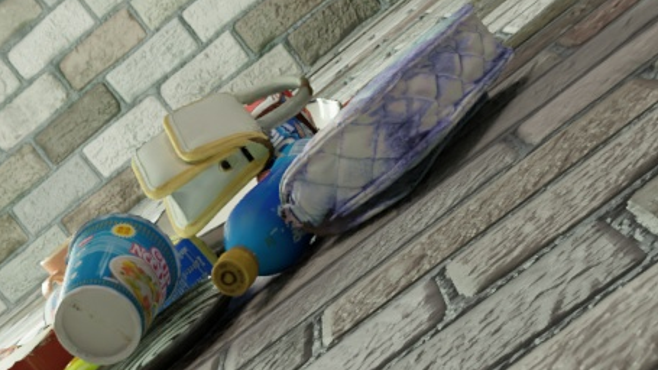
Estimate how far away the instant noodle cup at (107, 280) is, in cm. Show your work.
Edge pixels: (155, 224), (64, 348)
Actual size ~ 12.4 cm
Apparent size = sqrt((155 - 64)**2 + (348 - 224)**2) = 154 px
Focal length ~ 1330 px
Distance = focal length * actual size / apparent size = 1330 * 12.4 / 154 = 107.1 cm
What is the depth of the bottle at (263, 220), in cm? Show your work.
Edge pixels: (310, 139), (223, 294)
Actual size ~ 13.9 cm
Apparent size = sqrt((310 - 223)**2 + (294 - 139)**2) = 178 px
Distance = focal length * actual size / apparent size = 1330 * 13.9 / 178 = 103.9 cm
